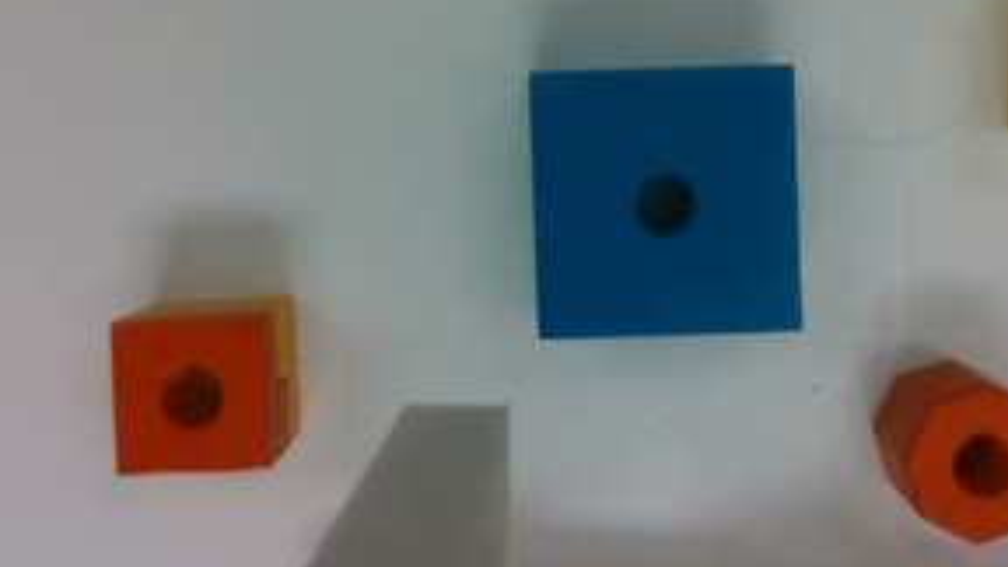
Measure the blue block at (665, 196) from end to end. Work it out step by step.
Real size ~ 6.9 cm
Edges: (661, 72), (670, 334)
Size in the image = sqrt((670 - 661)**2 + (334 - 72)**2) = 262 px
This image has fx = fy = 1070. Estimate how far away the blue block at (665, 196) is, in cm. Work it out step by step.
Distance from the camera = focal length * real size / size in the image = 1070 * 6.9 / 262 = 28.2 cm
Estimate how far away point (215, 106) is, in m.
0.306
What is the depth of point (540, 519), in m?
0.311
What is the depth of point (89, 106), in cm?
30.6
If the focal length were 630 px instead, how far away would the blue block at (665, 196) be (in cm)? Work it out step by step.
Distance from the camera = focal length * real size / size in the image = 630 * 6.9 / 262 = 16.6 cm
